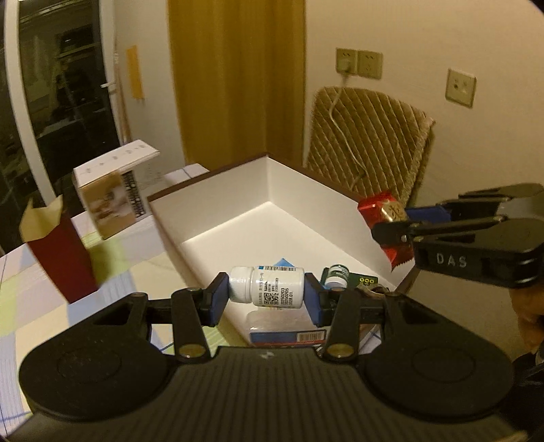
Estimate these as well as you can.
How wide do my fingers need to spread to hold the white pill bottle in centimetres? Answer in a sentence. -> To grasp the white pill bottle, the gripper must open about 2.4 cm.
What is the true length of the white pill bottle, not its size in pixels in centimetres? Answer in a sentence. -> The longest visible dimension of the white pill bottle is 4.1 cm.
